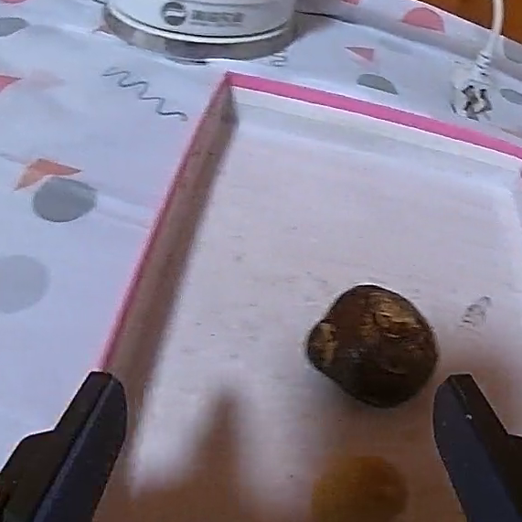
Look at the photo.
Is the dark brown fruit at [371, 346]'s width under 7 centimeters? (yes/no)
yes

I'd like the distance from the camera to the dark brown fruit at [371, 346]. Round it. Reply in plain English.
The depth of the dark brown fruit at [371, 346] is 19 centimeters.

